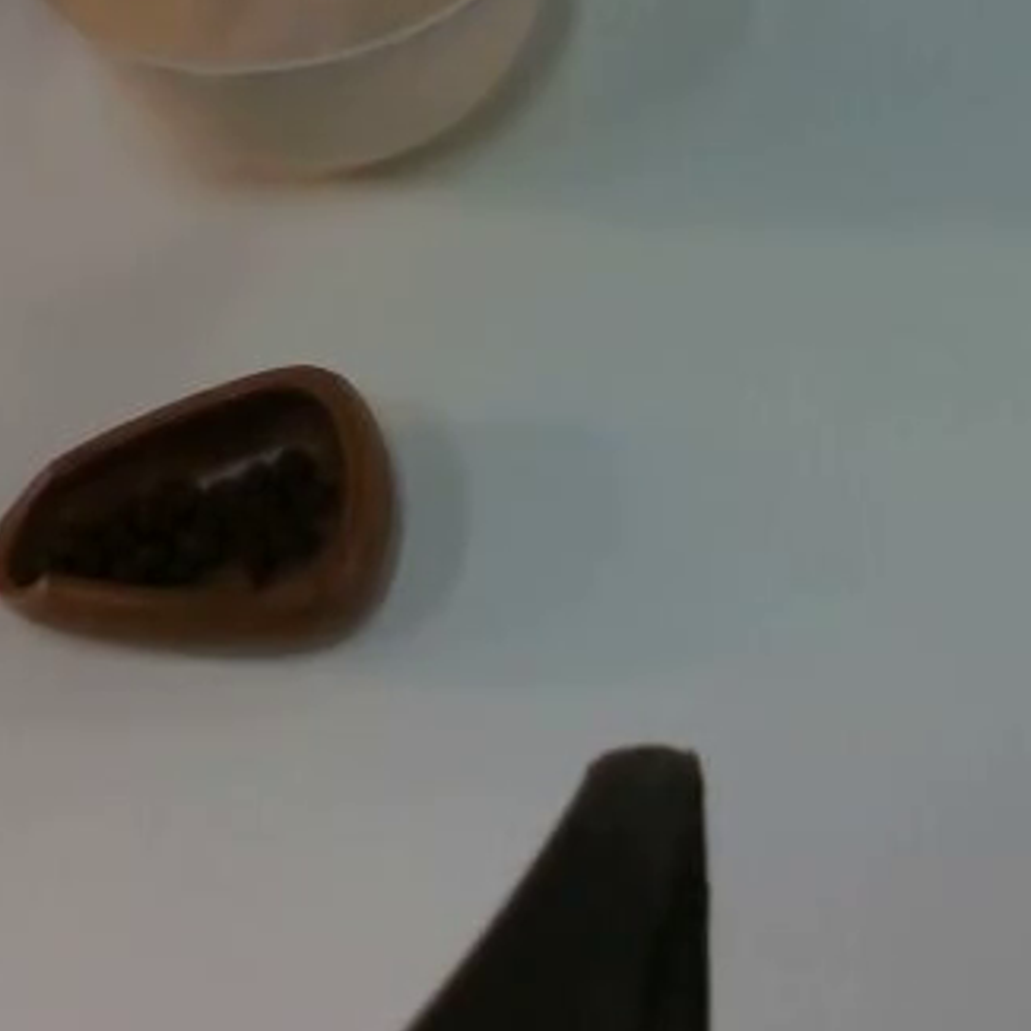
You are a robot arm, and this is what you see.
the small brown cup located at [223, 426] measured width = 0.09 meters.
